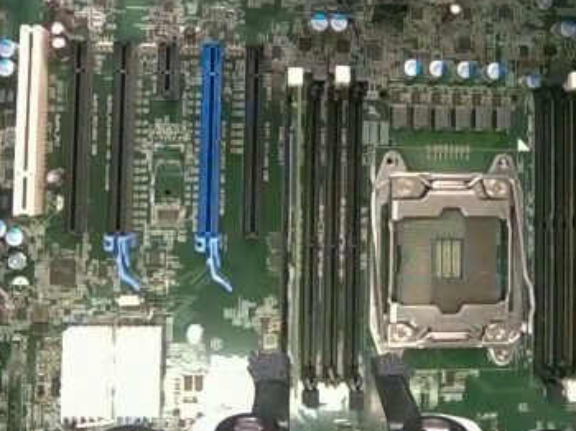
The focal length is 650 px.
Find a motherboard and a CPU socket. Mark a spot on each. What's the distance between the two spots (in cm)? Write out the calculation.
Motherboard: at (328, 166), depth ~ 31.3 cm
CPU socket: at (450, 265), depth ~ 31.5 cm
Offset across the image ~ 7.6 cm
Depth offset = 31.5 - 31.3 = 0.2 cm
Straight-line distance = sqrt(offset across the image**2 + depth offset**2) = sqrt(7.6**2 + 0.2**2) = 7.6 cm
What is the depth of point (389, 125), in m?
0.319
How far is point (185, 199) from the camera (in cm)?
30.9
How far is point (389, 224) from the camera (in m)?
0.311
